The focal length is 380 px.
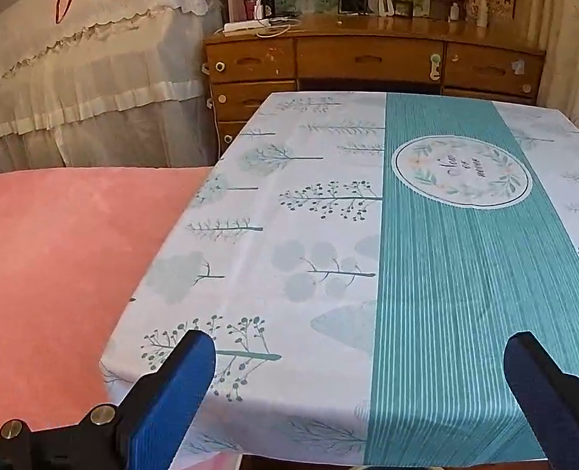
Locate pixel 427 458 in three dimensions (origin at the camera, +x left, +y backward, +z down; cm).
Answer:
(-12.7, -30.5, 22.2)

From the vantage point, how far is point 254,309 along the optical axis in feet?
1.20

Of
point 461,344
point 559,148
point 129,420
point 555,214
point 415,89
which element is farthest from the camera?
point 415,89

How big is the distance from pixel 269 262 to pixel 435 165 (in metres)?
0.30

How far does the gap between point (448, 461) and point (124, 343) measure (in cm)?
35.2

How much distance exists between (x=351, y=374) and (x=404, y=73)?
3.839 feet

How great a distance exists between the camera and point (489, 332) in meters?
0.31

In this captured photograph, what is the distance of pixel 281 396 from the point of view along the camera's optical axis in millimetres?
293

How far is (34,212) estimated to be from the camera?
877mm

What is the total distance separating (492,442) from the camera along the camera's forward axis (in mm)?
276

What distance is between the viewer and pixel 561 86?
0.86m

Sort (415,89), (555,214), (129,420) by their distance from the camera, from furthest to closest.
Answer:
(415,89) > (555,214) > (129,420)

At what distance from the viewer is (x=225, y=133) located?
1523mm

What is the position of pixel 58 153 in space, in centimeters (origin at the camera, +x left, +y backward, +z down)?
(120.5, -163.7, -40.6)

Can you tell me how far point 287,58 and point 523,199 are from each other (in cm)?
105.6

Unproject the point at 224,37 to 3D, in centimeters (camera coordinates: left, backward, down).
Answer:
(27.0, -126.8, -73.6)

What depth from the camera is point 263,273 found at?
404 millimetres

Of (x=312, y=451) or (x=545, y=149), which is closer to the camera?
(x=312, y=451)

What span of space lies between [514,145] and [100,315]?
30.60 inches

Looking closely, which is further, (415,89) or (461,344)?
(415,89)

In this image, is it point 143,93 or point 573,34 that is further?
point 143,93

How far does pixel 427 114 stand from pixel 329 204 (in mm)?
359

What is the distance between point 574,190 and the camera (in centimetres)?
45.1
